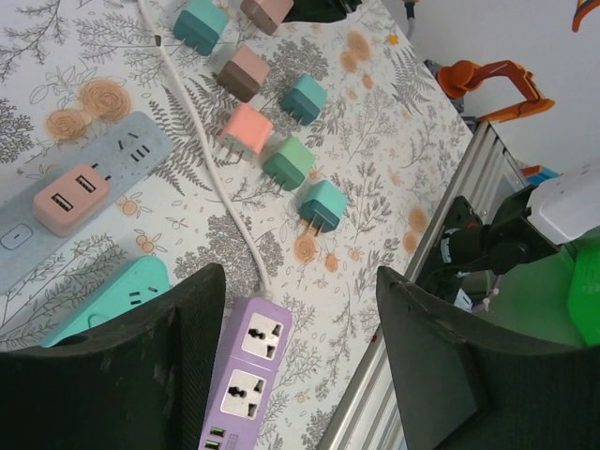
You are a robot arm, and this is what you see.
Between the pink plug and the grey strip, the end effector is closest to the pink plug.
